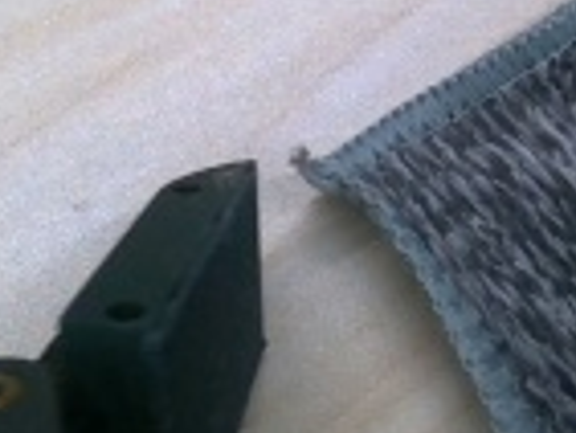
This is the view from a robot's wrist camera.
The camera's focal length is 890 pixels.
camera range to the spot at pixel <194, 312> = 0.075 metres
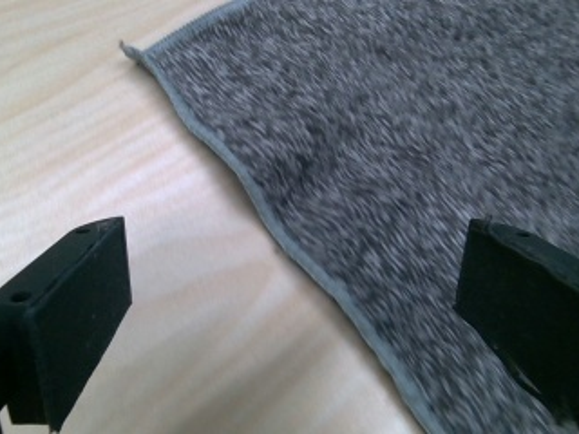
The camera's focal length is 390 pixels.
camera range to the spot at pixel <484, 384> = 0.139 metres
